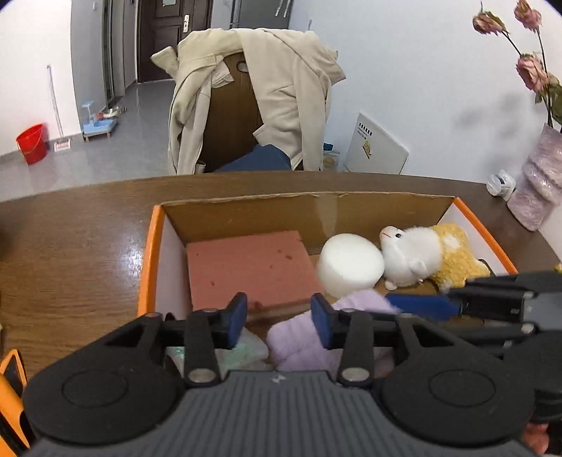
1. In this photo, does the surface at (215, 22) lie less than 160 cm from the point the shot was taken from? Return a boolean.
False
2. What distance separates the surface at (224, 331) from the surface at (200, 17) (centimetres)? Round it.
448
3. Guess how far the surface at (224, 331) is from the lens. (Unit: centimetres) Round it.
10
4. Not the pixel distance, the real one: how far is the surface at (118, 154) from the surface at (477, 89) (centimetres)? Round it.
223
5. What is the true 3D distance from the surface at (215, 22) to the surface at (214, 303) (centimetres)? Round it.
440
